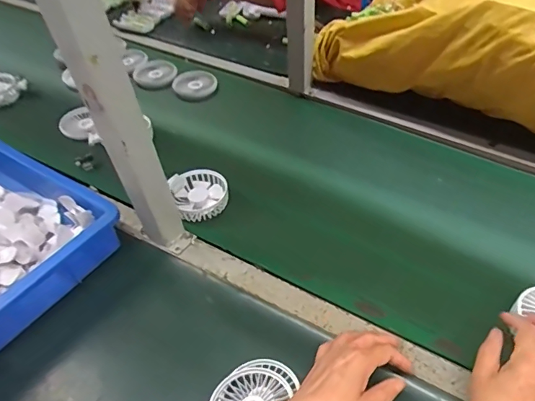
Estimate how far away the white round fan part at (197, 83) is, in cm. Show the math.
Opposite edges: (171, 87), (218, 82)
Physical size ≈ 9.7 cm
Size in pixels = √((218 − 171)² + (87 − 82)²) = 47 px
Focal length ≈ 420 px
Depth = focal length × physical size / size in pixels = 420 × 9.7 / 47 = 86.7 cm
